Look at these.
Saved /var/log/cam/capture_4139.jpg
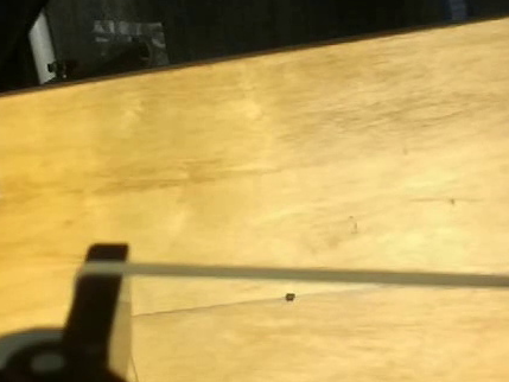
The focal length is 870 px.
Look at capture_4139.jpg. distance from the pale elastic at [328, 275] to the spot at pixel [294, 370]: 66 millimeters
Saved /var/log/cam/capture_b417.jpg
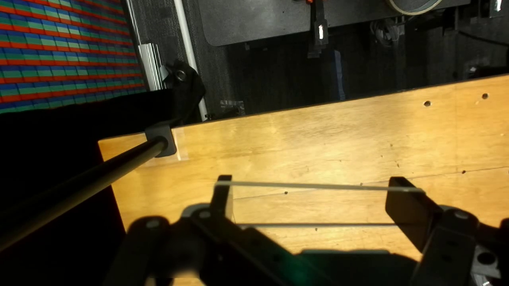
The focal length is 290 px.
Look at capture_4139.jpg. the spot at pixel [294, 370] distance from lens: 533 millimeters
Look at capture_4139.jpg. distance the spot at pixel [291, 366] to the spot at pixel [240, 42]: 949 millimeters
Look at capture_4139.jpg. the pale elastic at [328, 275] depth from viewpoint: 513 millimeters
